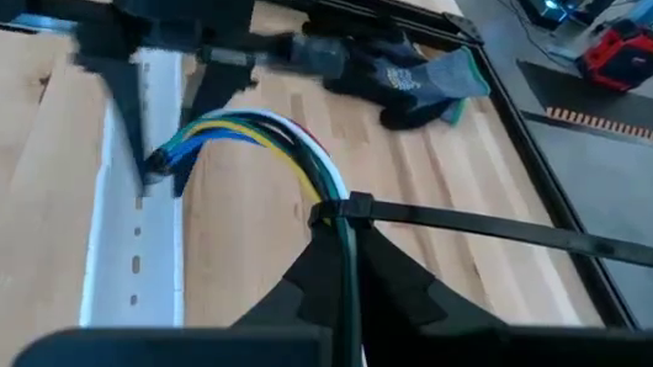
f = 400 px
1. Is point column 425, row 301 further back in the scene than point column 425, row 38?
Nope.
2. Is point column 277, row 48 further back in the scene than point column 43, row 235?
Nope.
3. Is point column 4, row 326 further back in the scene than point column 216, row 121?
Yep.
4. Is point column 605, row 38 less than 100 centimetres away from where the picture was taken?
Nope.
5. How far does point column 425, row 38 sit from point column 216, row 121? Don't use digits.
Fifty-one centimetres.
